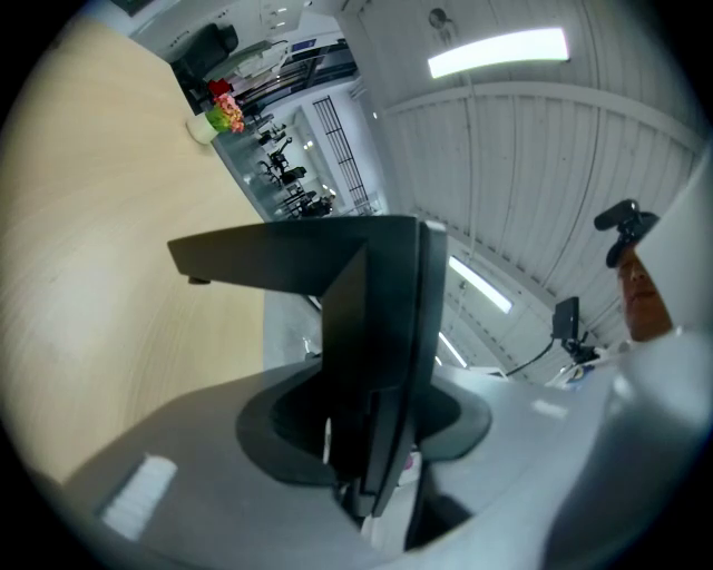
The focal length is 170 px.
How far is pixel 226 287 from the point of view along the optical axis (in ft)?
1.04

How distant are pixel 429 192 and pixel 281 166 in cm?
419.2

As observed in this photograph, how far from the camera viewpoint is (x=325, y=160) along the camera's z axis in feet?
19.84

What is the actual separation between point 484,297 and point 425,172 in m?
2.31

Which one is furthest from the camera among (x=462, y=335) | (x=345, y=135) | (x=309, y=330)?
(x=345, y=135)

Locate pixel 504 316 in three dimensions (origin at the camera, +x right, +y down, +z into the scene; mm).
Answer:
(2331, 592, 2180)

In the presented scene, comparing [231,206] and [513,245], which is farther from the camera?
[513,245]

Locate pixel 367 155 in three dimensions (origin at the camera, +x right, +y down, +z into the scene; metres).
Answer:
(0.369, -5.547, 6.476)

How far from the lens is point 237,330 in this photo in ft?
0.95

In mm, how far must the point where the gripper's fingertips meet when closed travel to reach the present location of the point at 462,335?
4704

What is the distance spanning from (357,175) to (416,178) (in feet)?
17.58

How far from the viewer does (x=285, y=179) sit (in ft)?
15.51

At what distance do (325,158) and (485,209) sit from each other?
6615 millimetres

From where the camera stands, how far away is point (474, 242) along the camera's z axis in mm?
1982

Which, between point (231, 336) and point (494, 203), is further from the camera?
point (494, 203)

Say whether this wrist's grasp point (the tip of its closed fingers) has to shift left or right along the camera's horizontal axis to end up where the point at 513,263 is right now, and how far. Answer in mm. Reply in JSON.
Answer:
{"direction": "right", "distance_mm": 1896}

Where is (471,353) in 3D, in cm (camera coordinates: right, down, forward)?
(289.7, 189.2, 364.8)

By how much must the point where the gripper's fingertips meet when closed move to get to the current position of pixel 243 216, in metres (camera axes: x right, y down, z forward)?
(-0.467, -0.307, 0.462)

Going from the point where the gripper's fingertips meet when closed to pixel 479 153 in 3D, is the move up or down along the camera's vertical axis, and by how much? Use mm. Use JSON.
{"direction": "up", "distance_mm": 1425}

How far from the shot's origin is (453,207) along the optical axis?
7.180 feet

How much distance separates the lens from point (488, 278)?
2.09 metres

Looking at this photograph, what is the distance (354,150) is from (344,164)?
746 mm

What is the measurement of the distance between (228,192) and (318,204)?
4340 mm

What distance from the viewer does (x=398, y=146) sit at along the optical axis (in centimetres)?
234.6

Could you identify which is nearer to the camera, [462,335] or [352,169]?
[462,335]

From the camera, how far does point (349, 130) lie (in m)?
5.60

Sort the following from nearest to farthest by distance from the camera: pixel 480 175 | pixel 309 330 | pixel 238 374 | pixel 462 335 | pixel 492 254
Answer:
pixel 238 374 → pixel 480 175 → pixel 492 254 → pixel 309 330 → pixel 462 335
